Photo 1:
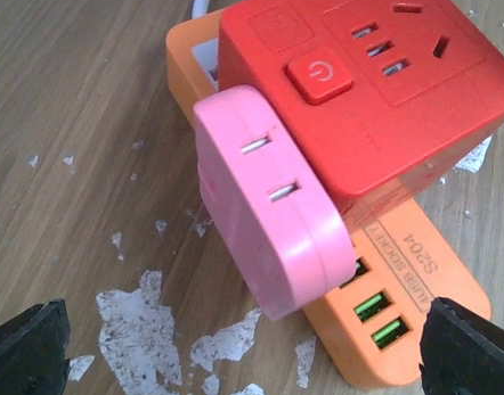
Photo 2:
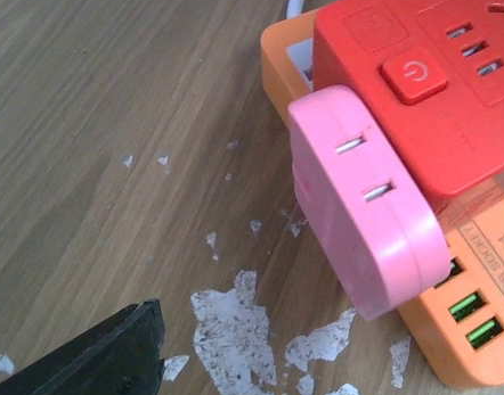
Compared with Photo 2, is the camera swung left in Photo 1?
no

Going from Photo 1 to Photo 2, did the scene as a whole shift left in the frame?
no

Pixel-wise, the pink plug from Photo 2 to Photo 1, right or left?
left

